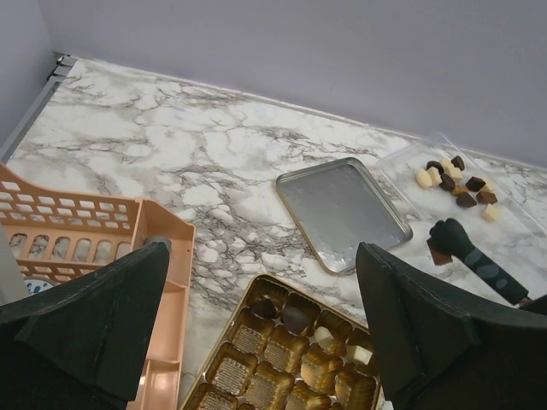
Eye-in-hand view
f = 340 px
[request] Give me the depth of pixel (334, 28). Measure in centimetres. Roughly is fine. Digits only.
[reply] 56
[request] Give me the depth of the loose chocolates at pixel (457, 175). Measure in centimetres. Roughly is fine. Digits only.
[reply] 67
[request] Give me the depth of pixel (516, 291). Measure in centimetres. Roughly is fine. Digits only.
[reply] 35
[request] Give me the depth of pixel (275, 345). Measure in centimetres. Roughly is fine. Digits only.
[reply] 40
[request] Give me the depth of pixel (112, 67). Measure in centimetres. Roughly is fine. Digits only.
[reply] 61
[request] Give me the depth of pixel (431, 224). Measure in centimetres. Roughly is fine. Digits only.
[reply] 59
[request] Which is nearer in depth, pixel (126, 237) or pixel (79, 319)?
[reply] pixel (79, 319)
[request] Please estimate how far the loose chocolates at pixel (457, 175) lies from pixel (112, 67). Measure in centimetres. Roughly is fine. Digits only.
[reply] 70
